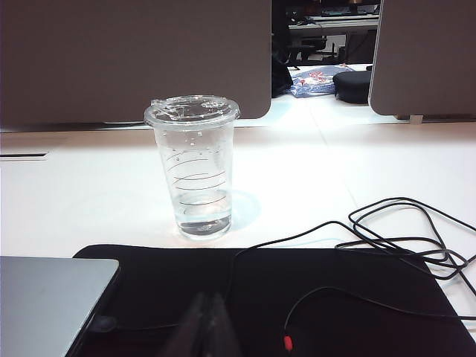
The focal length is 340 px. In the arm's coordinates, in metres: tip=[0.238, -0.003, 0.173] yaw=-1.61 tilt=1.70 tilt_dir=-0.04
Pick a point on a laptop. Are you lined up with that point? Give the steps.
Laptop: at (52, 295)
Where the gripper would land if lowered straight down: below the image
Gap right in the image ≈ -0.157 m
Gap up in the image ≈ 0.144 m
Image right, in the arm's axes = (cos(yaw), sin(yaw)) = (cos(-1.61), sin(-1.61)) = (-0.039, -0.999)
Image up, in the arm's axes = (-sin(yaw), cos(yaw)) = (0.999, -0.039)
Move = gap right × image right + gap up × image up = -0.157 × (-0.039, -0.999) + 0.144 × (0.999, -0.039) = (0.150, 0.151) m
New position = tip + move = (0.238, -0.003) + (0.150, 0.151) = (0.388, 0.148) m
Distance to move = √(0.150² + 0.151²) = 0.213 m
Lined up (within 0.02 m)? 0.213 ≥ 0.02, so no
